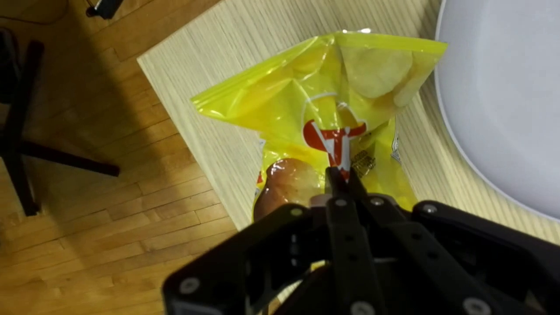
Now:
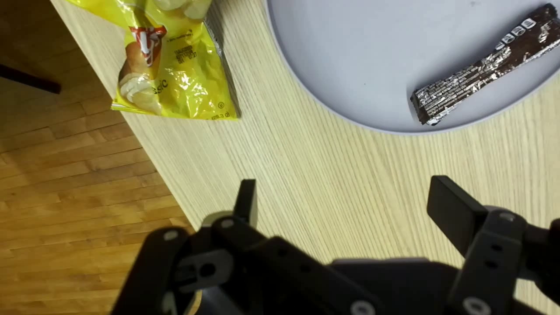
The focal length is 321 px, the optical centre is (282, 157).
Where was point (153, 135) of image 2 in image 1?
hidden
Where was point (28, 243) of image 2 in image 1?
out of view
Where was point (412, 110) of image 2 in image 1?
out of view
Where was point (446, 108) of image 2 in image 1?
out of view
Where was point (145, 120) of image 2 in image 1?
hidden
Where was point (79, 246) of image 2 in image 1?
out of view
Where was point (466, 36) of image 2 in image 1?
out of view
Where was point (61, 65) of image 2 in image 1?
[121, 149]
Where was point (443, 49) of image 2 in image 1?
out of view
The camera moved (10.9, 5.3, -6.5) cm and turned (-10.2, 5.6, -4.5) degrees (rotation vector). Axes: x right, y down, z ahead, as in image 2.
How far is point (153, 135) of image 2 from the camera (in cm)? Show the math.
In image 1: hidden, so can't triangulate
Estimated depth ≈ 39.4 cm
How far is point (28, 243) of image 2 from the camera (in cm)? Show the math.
In image 1: out of view, so can't triangulate
Estimated depth ≈ 191.6 cm
